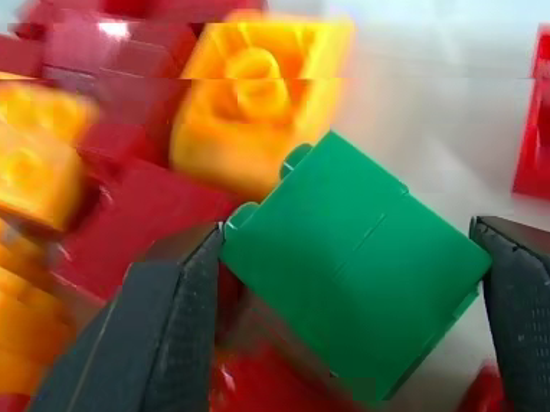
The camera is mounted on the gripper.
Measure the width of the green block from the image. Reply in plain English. roughly 3.9 cm
